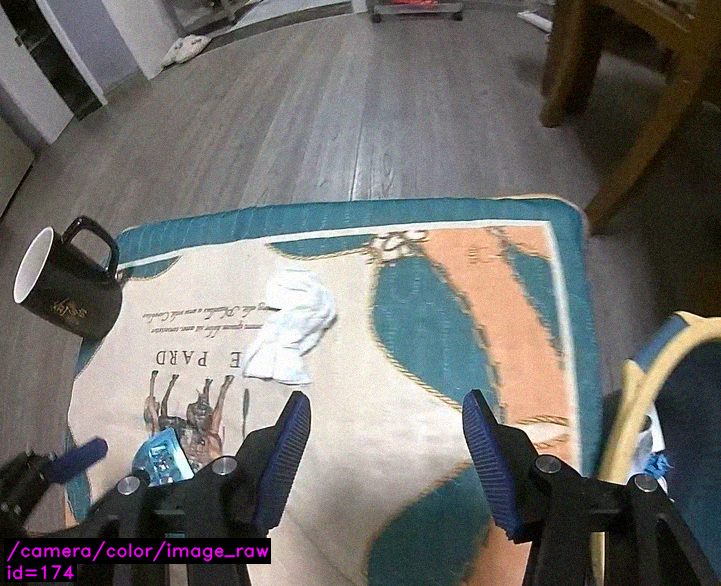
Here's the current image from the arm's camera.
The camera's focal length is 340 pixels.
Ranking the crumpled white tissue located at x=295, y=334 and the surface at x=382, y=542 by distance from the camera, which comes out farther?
crumpled white tissue located at x=295, y=334

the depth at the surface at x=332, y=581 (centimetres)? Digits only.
17.1

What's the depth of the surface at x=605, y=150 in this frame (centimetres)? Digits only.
57.1

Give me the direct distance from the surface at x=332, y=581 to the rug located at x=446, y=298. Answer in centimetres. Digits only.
22.1

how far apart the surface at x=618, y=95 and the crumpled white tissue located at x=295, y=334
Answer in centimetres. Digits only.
107.7

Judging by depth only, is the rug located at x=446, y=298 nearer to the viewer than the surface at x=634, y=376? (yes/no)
No

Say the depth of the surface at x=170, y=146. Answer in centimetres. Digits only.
86.1

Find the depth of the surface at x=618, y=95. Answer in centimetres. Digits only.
65.6

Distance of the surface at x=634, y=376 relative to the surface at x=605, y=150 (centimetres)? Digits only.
66.3

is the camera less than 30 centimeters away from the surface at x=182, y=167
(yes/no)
No

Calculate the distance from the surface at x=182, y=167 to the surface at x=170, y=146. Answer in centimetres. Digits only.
17.0

